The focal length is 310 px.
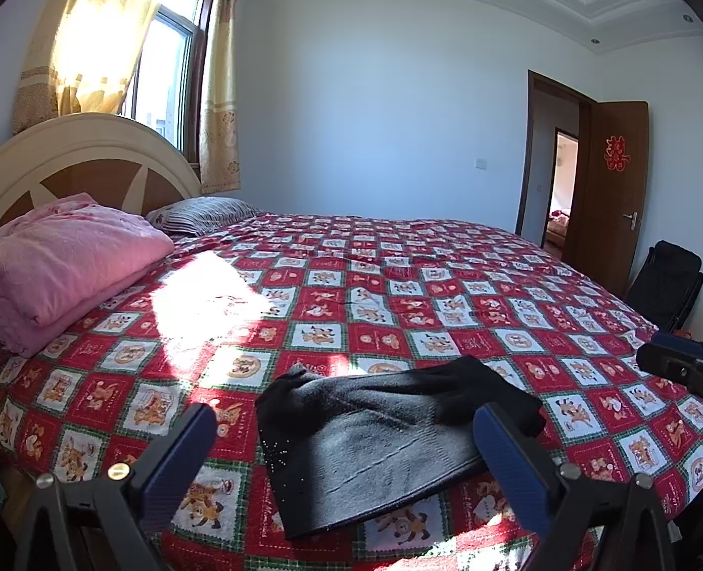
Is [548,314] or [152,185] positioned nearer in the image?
[548,314]

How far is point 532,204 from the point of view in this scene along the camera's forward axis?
3.944 m

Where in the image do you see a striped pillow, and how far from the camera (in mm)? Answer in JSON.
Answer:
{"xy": [201, 215], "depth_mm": 1183}

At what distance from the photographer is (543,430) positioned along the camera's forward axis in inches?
11.85

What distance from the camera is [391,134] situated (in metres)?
2.265

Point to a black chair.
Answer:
(666, 280)

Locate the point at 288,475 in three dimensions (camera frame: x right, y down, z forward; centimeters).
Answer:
(-5.6, 16.9, 23.5)

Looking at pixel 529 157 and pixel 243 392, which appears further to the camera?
pixel 529 157

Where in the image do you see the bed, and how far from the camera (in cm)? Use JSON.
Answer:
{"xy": [454, 295], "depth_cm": 69.4}

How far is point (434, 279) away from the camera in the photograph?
0.789 m

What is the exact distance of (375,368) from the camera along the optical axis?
41.0cm

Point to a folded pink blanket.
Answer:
[54, 265]

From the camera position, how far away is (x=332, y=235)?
1.178m

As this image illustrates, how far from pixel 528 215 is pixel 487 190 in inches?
85.32

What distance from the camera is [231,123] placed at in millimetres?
1682

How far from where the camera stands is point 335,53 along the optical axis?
1.984 meters

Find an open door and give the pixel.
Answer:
(615, 184)

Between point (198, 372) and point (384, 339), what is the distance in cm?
28.6

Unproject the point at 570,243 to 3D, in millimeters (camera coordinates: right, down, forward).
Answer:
(2315, -507, 2658)

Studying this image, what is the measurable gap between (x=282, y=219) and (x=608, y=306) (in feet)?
4.693

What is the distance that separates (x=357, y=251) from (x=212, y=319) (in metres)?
0.569

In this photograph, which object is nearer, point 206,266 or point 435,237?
point 206,266
